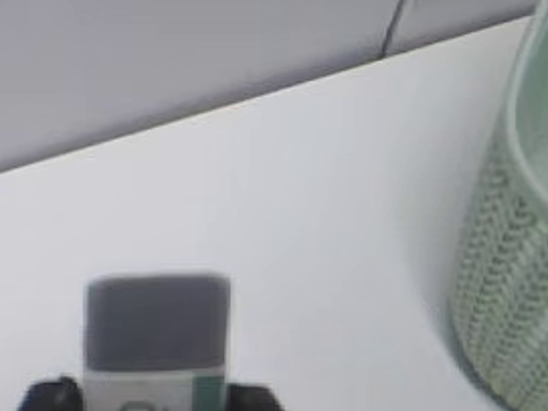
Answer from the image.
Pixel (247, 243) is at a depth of 318 mm.
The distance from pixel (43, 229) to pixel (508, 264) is 137 mm.
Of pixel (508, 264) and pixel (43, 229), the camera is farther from pixel (43, 229).
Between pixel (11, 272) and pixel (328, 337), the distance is 97 mm.
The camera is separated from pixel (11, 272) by 294 mm.
